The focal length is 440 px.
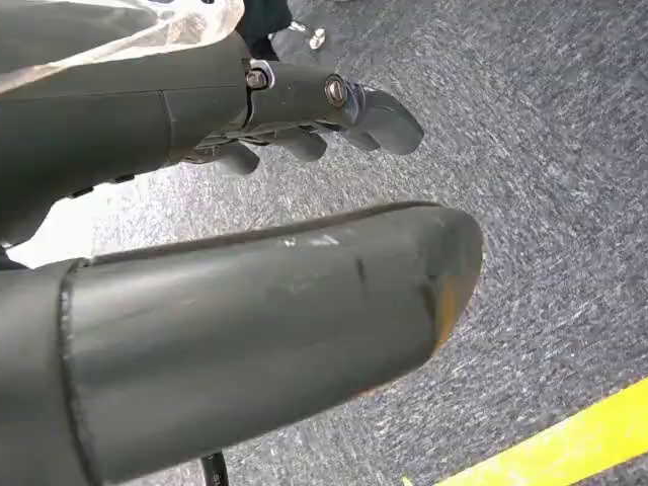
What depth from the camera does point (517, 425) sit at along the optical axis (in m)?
0.549

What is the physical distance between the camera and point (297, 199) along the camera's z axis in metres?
0.962

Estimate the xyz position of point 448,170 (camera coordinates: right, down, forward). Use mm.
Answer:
(202, -119, 717)

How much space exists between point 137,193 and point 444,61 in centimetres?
125.0

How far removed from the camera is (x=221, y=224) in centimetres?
115.0

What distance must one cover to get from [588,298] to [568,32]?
38.4 centimetres

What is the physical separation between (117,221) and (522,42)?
1.513m

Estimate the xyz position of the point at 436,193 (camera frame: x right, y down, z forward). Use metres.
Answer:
(0.185, -0.081, 0.723)

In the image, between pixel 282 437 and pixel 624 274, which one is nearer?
pixel 624 274

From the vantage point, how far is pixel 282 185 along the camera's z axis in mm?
1011

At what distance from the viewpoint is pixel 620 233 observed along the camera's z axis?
1.739 ft

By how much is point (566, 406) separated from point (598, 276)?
0.527ft

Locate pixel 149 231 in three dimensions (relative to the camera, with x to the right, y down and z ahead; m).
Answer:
(-0.593, -0.040, 1.448)

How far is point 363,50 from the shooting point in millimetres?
941

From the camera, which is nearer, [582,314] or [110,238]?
[582,314]

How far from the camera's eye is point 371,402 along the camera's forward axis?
0.703 metres

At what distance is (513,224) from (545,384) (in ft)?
0.711

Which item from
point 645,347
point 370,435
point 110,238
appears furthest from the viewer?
point 110,238

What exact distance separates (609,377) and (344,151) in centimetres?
59.7

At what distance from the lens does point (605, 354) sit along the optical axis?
20.01 inches

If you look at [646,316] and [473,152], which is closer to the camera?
[646,316]

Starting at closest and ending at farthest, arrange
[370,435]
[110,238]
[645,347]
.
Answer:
[645,347] < [370,435] < [110,238]

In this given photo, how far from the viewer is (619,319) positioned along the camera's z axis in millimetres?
509
